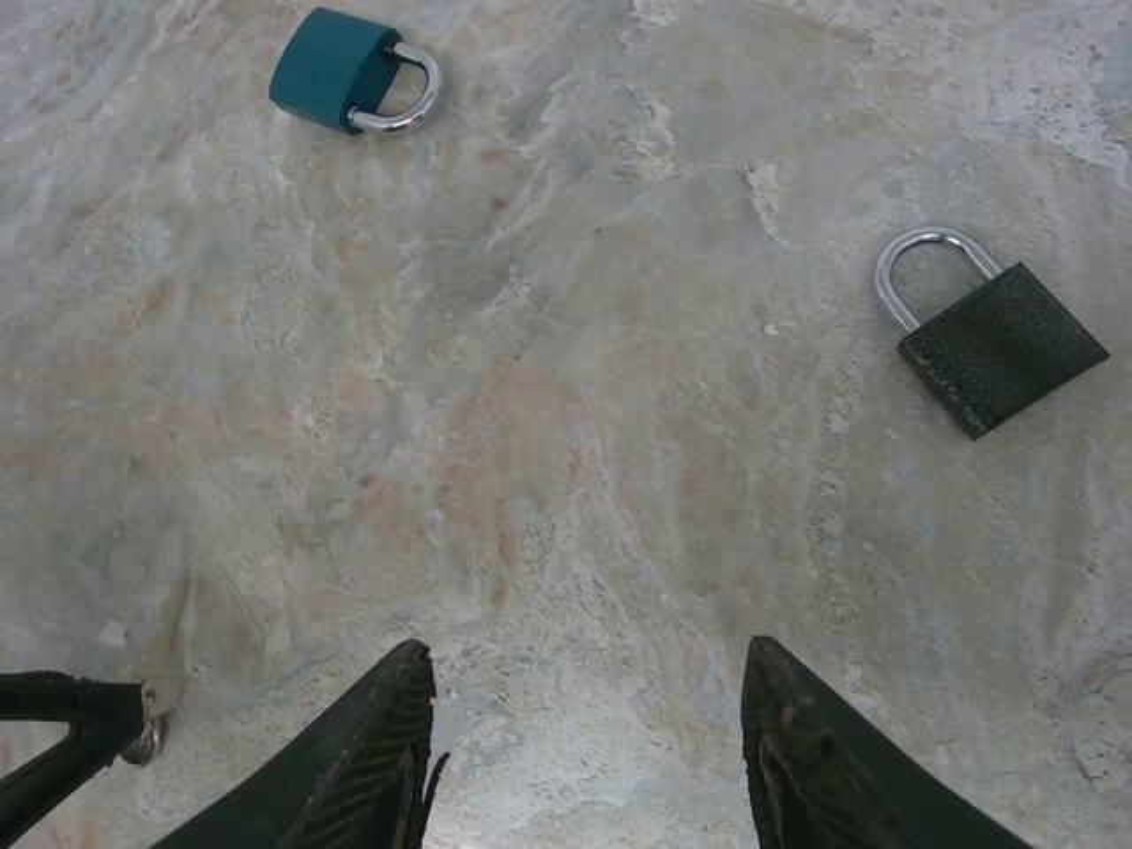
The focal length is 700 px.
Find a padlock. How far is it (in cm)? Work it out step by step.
Position in the image: (1003, 345)
Endpoints: (903, 234), (1041, 397)
Size in pixels = sqrt((1041 - 903)**2 + (397 - 234)**2) = 214 px
Actual size ~ 5.1 cm
Depth = focal length * actual size / size in pixels = 700 * 5.1 / 214 = 16.7 cm
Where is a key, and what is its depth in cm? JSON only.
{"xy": [160, 673], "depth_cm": 21.7}
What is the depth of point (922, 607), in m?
0.158
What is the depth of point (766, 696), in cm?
8.1
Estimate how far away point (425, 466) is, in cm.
20.3
